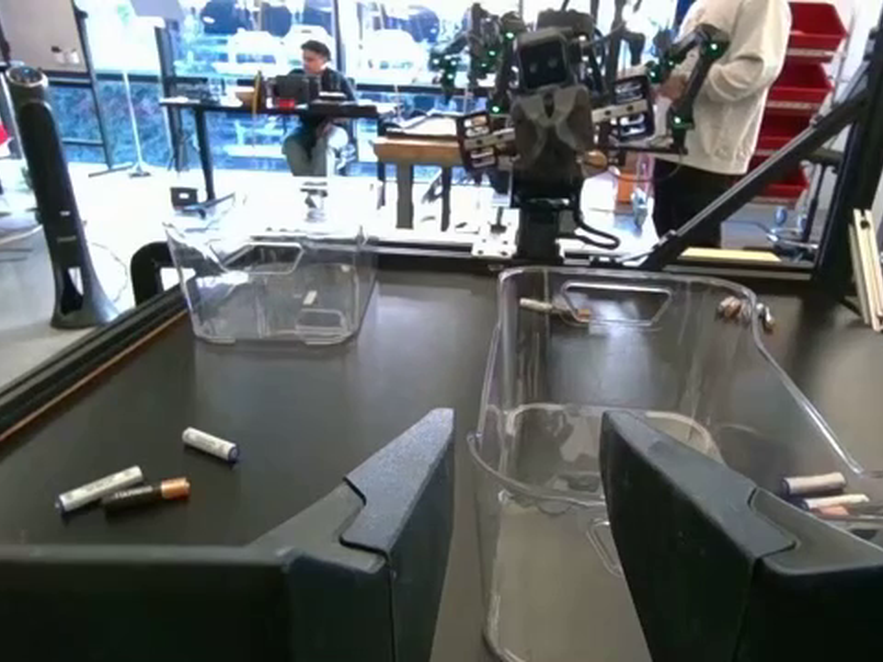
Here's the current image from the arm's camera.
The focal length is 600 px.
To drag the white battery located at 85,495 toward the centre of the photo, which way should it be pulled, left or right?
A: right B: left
A
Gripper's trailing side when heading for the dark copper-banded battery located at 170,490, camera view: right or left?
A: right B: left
A
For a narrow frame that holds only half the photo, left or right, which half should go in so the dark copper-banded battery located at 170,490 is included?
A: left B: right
A
